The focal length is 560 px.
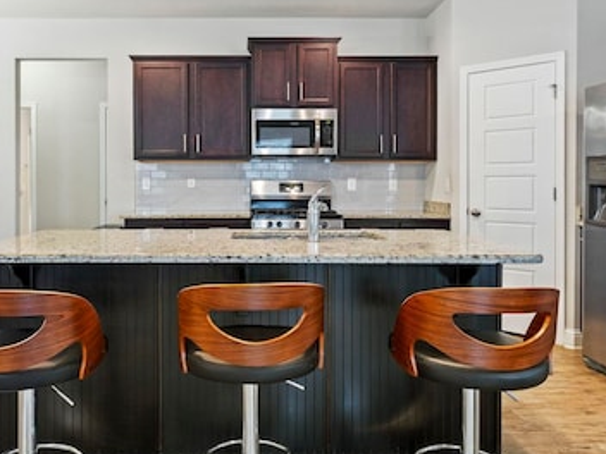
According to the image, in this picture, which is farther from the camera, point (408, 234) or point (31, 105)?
point (31, 105)

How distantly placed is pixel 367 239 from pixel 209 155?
267 cm

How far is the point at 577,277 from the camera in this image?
13.7ft

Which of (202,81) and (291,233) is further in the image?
(202,81)

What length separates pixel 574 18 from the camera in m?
4.08

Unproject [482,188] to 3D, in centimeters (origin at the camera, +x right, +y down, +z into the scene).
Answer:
(138, -31, 451)

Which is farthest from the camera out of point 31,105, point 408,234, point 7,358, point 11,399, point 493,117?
point 31,105

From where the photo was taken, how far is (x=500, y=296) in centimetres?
171

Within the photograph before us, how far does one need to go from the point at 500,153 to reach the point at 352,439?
9.12 feet

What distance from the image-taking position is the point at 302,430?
94.4 inches

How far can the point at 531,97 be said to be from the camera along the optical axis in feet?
13.9

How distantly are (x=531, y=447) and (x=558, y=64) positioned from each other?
2.71 m

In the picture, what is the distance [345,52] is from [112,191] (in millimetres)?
2547

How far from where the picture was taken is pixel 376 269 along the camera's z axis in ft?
7.69

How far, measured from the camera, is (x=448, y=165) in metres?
4.91

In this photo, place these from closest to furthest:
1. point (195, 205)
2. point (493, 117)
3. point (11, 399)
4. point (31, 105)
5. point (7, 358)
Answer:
point (7, 358), point (11, 399), point (493, 117), point (195, 205), point (31, 105)

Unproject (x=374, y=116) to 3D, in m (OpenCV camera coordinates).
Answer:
(0.62, -0.99, 4.98)

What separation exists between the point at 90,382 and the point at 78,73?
524cm

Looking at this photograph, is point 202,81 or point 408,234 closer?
point 408,234

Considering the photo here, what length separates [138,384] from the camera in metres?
2.29

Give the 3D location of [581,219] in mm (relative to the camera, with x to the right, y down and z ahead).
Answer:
(1883, -64, 4048)

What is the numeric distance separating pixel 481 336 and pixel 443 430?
68 cm

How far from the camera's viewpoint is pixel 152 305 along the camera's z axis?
7.44 ft
